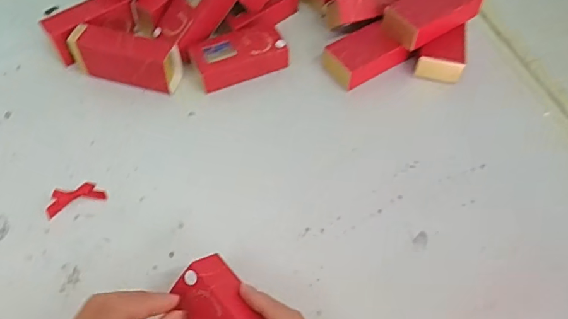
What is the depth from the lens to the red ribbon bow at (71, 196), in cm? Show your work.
Opposite edges: (46, 213), (105, 192)
Actual size parallel to the image plane ≈ 6.1 cm
Size in pixels = √((105 - 46)² + (213 - 192)²) = 63 px
Focal length ≈ 470 px
Distance = focal length × actual size / size in pixels = 470 × 6.1 / 63 = 45.5 cm
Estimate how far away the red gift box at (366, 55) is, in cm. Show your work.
Opposite edges: (329, 74), (394, 40)
Actual size parallel to the image plane ≈ 8.4 cm
Size in pixels = √((394 - 329)² + (74 - 40)²) = 73 px
Distance = focal length × actual size / size in pixels = 470 × 8.4 / 73 = 54.1 cm
